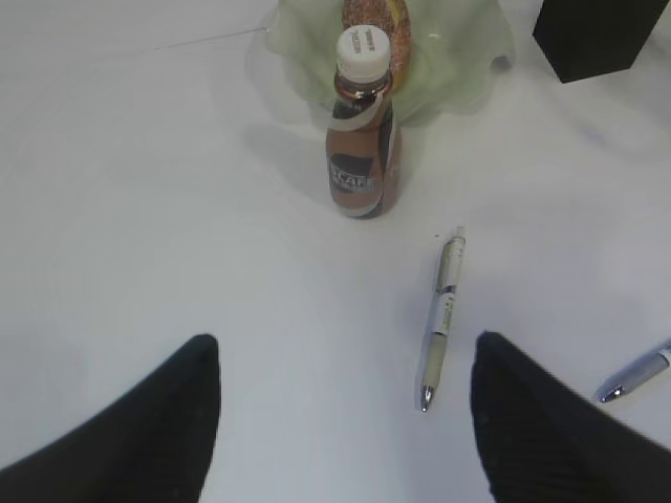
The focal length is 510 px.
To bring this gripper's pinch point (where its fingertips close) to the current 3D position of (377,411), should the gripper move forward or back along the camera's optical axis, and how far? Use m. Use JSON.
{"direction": "forward", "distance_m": 0.239}

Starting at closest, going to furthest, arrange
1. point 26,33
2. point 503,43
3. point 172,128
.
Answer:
point 503,43
point 172,128
point 26,33

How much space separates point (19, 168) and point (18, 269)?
0.11m

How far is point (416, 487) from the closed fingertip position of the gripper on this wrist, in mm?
257

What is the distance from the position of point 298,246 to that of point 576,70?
12.01 inches

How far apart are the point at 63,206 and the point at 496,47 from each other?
1.329ft

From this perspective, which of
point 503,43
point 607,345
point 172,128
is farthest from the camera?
point 172,128

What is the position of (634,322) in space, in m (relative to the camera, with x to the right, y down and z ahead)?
(0.219, 0.064, 0.381)

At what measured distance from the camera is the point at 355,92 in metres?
0.32

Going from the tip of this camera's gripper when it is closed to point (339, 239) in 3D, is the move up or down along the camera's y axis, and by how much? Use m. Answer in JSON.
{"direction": "up", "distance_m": 0.028}

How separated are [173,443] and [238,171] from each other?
0.39 meters

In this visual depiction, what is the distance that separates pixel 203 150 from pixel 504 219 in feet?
0.90

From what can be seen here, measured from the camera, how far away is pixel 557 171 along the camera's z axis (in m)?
0.45

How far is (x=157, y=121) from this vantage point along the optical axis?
1.622ft

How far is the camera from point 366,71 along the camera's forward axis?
0.996ft

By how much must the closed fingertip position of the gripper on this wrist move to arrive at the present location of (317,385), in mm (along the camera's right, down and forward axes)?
(-16, 76, 249)

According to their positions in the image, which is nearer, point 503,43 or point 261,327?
point 261,327

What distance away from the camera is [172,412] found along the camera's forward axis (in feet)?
0.29

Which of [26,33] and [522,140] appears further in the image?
[26,33]

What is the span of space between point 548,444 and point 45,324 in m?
0.41

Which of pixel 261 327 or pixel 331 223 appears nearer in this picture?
pixel 261 327

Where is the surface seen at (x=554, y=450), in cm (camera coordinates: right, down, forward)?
(3.3, 3.3, 7.9)

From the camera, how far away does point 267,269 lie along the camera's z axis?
415 millimetres

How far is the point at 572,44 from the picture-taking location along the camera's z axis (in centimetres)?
46.3

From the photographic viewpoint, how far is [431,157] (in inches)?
18.07

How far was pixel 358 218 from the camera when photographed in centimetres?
43.3

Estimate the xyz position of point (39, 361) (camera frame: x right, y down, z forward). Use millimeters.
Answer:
(-222, 95, 389)
